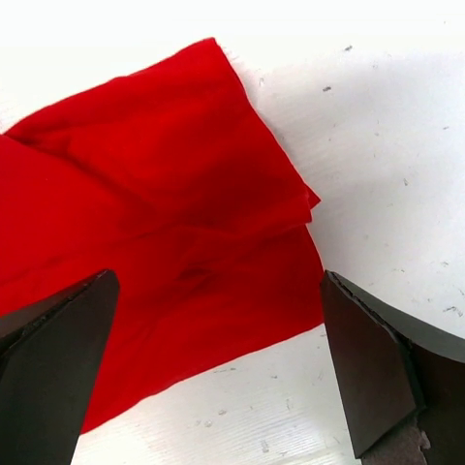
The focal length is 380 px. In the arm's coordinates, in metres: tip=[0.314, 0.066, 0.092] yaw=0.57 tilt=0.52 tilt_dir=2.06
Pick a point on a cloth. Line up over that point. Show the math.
Cloth: at (151, 176)
Spot straight below the gripper: (217, 217)
Offset right in the picture: about -0.037 m
Offset up in the picture: about 0.024 m
Picture right, in the arm's axes = (cos(yaw), sin(yaw)) = (cos(0.57), sin(0.57)) = (0.842, 0.540)
Picture up, in the arm's axes = (-sin(yaw), cos(yaw)) = (-0.540, 0.842)
Move = offset right * picture right + offset up * picture up = -0.037 * (0.842, 0.540) + 0.024 * (-0.540, 0.842) = (-0.044, 0.000) m
Goal = tip + move = (0.314, 0.066) + (-0.044, 0.000) = (0.270, 0.066) m
Length of the move = sqrt((-0.044)^2 + 0.000^2) = 0.044 m
Lined up to begin with (within 0.02 m)? 0.044 >= 0.02, so no
